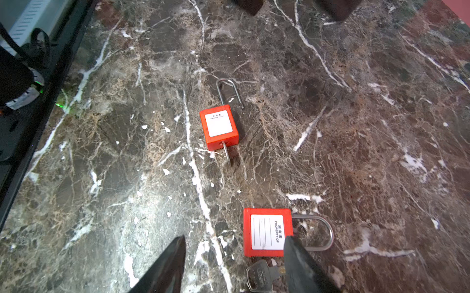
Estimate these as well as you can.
Query: What would the coordinates of the key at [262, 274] be in the camera's reference frame (x forward, y right, z down), in mm?
Result: [156, 27, 109]
Query: what's the x/y/z offset of the red padlock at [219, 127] from the fingertips in mm? camera axes: x forward, y right, z down
Result: [100, -15, -76]
Query: Suppose the camera sits at the origin with axes x forward, y right, z down. Where, in mm, is the white label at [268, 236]?
Result: [150, 32, 73]
